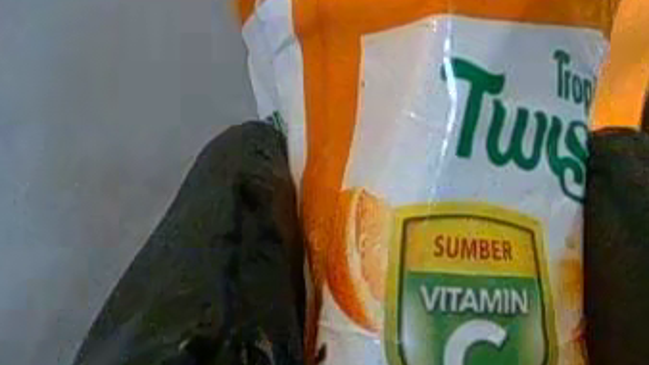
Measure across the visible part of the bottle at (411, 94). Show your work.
Actual size ~ 3.8 cm
Edge pixels: (256, 94), (592, 94)
Size in pixels = 592 - 256 = 336 px
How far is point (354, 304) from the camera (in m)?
0.072
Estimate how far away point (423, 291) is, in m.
0.072
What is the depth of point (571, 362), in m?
0.075
